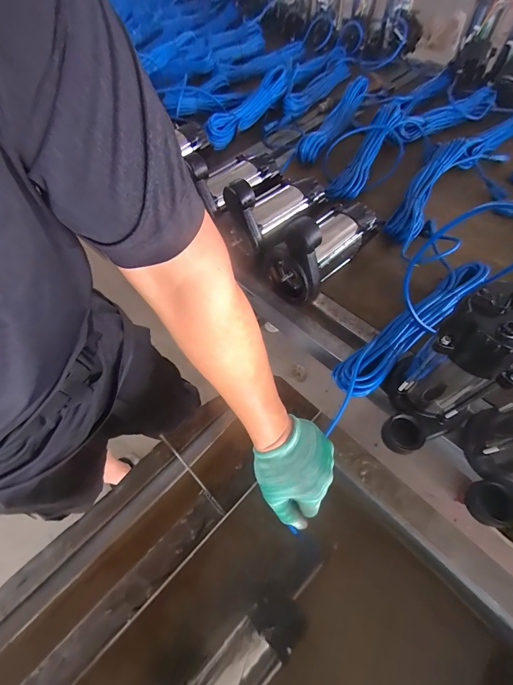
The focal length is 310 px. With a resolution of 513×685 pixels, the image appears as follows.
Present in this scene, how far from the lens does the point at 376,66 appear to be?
1.164 meters

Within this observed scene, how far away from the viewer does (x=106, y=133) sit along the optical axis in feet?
0.608

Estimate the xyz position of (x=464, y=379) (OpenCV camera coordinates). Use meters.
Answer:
(0.280, 0.050, 0.421)

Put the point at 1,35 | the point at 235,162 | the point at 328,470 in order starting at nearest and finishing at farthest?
1. the point at 1,35
2. the point at 328,470
3. the point at 235,162

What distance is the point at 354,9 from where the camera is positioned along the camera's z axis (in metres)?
1.105

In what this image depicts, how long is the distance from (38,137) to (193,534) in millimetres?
447

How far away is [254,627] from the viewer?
0.456 m

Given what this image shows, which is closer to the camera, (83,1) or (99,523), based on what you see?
(83,1)

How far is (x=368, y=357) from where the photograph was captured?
513mm

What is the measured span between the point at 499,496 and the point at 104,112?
564 millimetres

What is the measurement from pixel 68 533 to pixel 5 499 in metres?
0.124

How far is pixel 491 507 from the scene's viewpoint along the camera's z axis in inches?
15.77

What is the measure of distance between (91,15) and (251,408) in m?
0.322

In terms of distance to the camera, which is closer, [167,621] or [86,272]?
[86,272]

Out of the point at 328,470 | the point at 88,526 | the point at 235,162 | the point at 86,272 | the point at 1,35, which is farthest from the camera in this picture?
the point at 235,162

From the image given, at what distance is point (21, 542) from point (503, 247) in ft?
5.208

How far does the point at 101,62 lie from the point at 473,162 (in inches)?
36.05

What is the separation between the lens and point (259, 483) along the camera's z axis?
396 millimetres

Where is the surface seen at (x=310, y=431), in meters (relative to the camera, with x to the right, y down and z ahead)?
(0.074, 0.123, 0.426)

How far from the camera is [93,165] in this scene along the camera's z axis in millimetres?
190

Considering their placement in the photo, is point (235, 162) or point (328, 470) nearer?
point (328, 470)

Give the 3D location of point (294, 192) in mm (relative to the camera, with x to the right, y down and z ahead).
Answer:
(78, -305, 649)

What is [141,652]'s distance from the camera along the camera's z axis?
1.401ft
